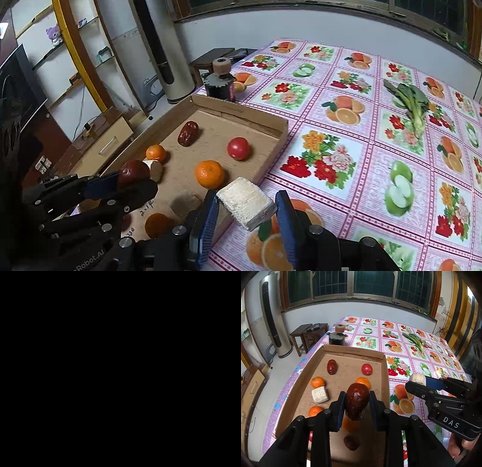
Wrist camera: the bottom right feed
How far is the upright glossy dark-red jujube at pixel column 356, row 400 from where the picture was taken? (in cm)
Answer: around 9.9 cm
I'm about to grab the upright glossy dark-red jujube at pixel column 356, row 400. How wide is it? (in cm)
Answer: around 2.6 cm
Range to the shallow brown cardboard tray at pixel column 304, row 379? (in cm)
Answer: around 21.2 cm
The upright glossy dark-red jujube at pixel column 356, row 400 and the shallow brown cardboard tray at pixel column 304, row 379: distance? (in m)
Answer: around 0.177 m
